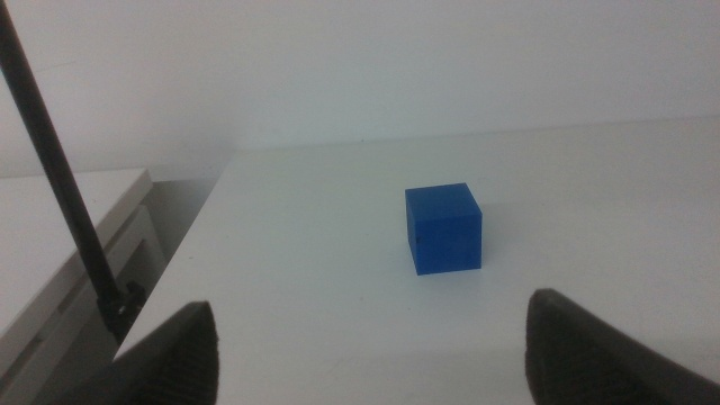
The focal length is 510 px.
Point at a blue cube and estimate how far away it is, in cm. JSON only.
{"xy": [444, 230], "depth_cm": 37.8}
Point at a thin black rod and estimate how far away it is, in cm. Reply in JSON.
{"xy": [55, 169], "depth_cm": 43.6}
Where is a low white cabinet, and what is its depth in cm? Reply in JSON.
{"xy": [68, 236], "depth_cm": 51.3}
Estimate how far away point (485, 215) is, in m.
0.47
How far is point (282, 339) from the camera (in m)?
0.36
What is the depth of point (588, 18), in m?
0.56
